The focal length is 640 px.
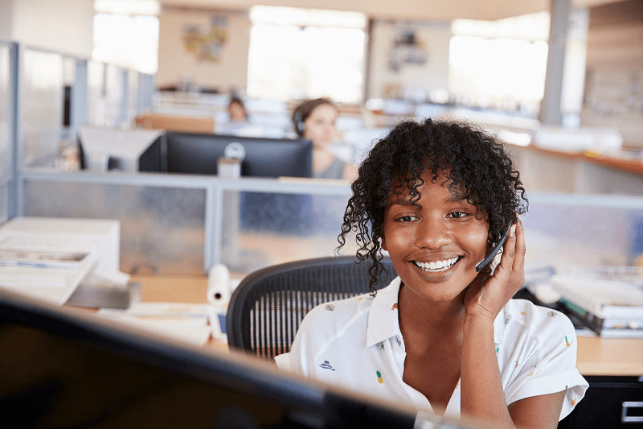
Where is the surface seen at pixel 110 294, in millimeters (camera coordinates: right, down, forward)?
(-547, 208, 1667)

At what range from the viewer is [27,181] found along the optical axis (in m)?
1.99

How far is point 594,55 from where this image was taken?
904 centimetres

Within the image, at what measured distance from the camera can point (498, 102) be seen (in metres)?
11.1

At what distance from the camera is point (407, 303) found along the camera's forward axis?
100 centimetres

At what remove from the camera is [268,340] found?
47.8 inches

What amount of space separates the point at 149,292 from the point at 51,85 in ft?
5.29

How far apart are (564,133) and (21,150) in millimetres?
4447

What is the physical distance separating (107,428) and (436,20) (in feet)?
40.8

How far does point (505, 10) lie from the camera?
423 inches

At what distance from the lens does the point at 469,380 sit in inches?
33.6

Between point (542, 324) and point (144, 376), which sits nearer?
point (144, 376)

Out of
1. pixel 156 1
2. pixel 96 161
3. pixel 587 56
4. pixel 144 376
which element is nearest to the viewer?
pixel 144 376

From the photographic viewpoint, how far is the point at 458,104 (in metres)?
10.7

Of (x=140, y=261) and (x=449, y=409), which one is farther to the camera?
(x=140, y=261)

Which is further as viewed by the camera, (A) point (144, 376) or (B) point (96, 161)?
(B) point (96, 161)

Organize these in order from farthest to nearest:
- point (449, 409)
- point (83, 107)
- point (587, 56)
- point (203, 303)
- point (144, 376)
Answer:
point (587, 56), point (83, 107), point (203, 303), point (449, 409), point (144, 376)

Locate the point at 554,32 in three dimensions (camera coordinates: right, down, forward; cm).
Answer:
(236, -184, 651)

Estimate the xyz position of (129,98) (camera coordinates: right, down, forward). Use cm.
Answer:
(-179, -108, 598)

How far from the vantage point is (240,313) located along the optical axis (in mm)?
1177

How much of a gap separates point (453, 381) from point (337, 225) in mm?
1146

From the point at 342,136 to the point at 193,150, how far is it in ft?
8.44

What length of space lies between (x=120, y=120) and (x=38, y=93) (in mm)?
2713
